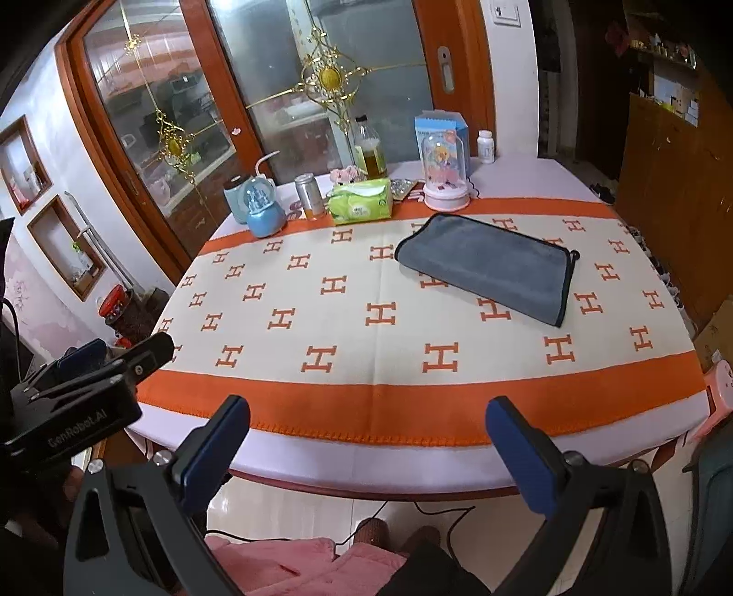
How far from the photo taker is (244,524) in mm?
854

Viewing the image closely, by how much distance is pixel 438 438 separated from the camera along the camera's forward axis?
11.83 inches

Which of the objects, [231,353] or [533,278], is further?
[231,353]

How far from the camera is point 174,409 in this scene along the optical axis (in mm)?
398

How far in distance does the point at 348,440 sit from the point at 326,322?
197 millimetres

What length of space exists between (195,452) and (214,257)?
0.744 meters

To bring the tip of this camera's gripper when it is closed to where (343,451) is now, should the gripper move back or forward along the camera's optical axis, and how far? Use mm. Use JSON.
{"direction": "forward", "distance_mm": 186}

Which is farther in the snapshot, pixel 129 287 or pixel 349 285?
pixel 129 287

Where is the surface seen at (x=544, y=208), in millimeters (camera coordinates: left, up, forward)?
(-415, 251, 530)

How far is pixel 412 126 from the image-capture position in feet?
2.519

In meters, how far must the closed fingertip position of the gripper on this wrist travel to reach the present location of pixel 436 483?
0.221

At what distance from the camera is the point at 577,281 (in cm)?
38.8

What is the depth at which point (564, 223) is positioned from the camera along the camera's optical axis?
48.5 centimetres

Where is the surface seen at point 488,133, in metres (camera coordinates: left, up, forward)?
(-0.364, 0.547, 0.653)

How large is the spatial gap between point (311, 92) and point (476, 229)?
0.688 meters

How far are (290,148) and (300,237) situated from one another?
0.481 m

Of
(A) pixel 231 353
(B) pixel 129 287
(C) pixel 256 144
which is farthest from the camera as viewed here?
(B) pixel 129 287

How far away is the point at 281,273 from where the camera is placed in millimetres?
560

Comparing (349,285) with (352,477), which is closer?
(352,477)

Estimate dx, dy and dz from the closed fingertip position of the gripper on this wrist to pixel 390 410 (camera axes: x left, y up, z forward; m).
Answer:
(-0.027, -0.082, 0.208)

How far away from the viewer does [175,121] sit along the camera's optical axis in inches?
28.31

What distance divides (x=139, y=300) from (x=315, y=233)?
1367 millimetres

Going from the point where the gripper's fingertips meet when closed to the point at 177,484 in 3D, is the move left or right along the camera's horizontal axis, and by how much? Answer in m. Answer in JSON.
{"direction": "left", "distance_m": 0.062}

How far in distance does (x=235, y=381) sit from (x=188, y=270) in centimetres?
47.1

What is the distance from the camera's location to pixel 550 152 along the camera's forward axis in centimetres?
232.7

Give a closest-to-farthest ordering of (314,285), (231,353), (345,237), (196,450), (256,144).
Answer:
1. (196,450)
2. (231,353)
3. (314,285)
4. (345,237)
5. (256,144)

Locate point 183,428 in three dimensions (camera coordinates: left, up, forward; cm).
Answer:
(31.4, -19.2, 37.4)
